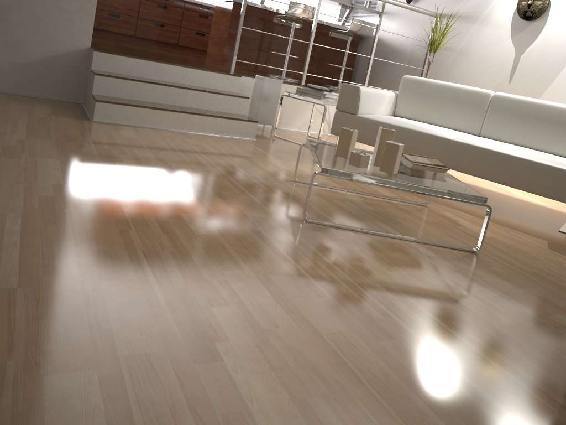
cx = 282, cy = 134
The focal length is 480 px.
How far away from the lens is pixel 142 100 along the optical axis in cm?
360

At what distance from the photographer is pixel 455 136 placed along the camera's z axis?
3.14 meters

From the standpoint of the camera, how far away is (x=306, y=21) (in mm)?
5413

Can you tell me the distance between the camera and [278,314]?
4.13ft

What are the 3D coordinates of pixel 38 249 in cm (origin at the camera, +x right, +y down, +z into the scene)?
(-68, 32, 135)

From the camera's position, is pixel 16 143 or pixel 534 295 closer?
pixel 534 295

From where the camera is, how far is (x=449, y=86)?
3.75m

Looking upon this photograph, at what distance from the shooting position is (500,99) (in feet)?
11.5

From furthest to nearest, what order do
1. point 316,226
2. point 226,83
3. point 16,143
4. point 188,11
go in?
point 188,11 > point 226,83 > point 16,143 > point 316,226

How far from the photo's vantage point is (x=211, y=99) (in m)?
3.84

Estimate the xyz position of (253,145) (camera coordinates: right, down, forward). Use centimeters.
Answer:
(-21, 8, 355)

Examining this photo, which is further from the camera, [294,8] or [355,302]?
[294,8]

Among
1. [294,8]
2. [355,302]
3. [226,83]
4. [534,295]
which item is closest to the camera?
[355,302]

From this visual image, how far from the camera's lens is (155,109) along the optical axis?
3.41 metres

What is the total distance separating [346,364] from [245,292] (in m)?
0.36

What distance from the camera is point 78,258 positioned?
52.7 inches

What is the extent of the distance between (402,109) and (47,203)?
2.88 metres

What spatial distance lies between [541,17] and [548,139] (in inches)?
60.6

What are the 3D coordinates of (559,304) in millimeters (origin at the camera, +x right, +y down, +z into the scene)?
(984, 601, 1722)

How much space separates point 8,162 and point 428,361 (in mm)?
1785

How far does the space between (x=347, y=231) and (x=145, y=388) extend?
1.26 meters

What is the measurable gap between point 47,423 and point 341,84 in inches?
118
